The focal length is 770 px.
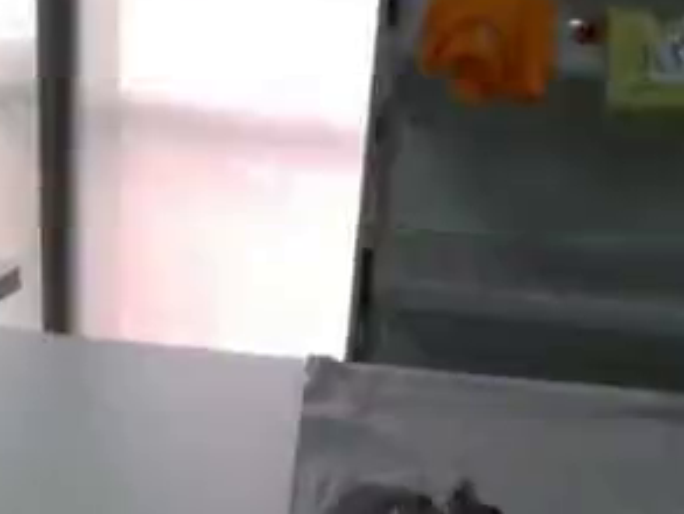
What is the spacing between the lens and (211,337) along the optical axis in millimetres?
1802

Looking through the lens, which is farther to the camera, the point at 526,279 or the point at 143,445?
the point at 526,279

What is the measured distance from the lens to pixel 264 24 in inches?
65.50

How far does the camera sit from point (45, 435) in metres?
0.451

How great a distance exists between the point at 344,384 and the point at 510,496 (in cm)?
17.7

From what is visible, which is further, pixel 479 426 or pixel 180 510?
pixel 479 426

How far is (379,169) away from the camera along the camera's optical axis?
148.3cm

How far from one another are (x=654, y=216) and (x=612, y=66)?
1.663ft

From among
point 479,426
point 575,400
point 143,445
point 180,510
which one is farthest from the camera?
point 575,400

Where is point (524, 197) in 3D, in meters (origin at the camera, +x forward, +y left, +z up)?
(1.490, -0.355, 0.114)

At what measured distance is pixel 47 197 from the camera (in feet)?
5.799

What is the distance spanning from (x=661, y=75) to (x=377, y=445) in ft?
2.718

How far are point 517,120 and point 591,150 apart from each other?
15.7 centimetres

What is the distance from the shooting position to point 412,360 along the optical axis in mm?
1542

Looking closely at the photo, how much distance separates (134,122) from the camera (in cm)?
173.9

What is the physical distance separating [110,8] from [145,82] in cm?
16.4

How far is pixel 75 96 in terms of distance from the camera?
1.743m

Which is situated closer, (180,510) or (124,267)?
(180,510)

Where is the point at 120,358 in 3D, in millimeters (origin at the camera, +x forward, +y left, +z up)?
(582, 164, -77)

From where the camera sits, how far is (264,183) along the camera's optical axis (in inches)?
67.85

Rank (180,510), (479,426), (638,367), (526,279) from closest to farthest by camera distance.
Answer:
(180,510), (479,426), (526,279), (638,367)

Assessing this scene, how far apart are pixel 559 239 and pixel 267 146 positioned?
653mm

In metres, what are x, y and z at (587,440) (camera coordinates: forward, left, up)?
(0.503, -0.166, -0.124)
